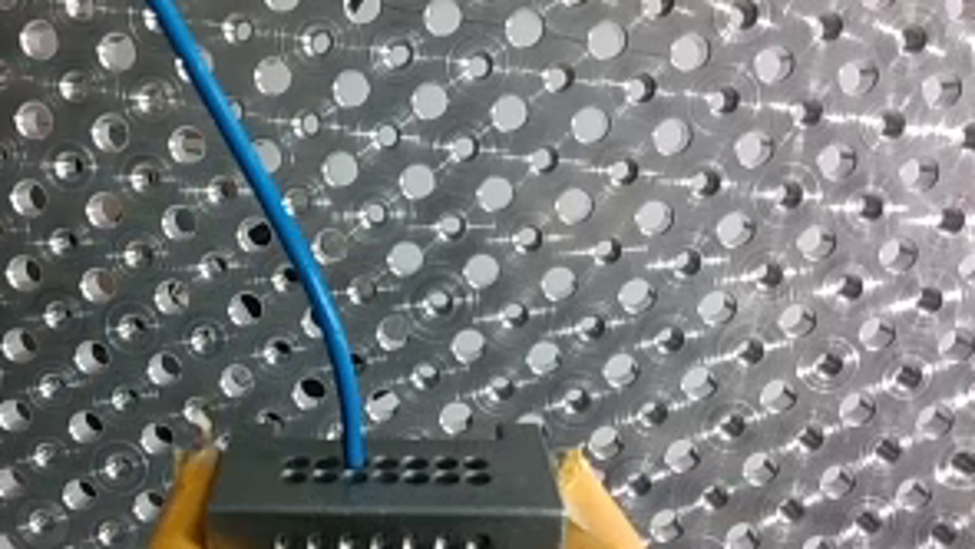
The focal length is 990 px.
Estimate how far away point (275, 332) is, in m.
0.27
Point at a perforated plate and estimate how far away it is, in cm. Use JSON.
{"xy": [665, 150], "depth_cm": 24.8}
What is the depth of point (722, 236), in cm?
25.1
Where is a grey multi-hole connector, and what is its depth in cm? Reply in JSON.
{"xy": [431, 520], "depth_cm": 11.4}
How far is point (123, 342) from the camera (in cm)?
26.9
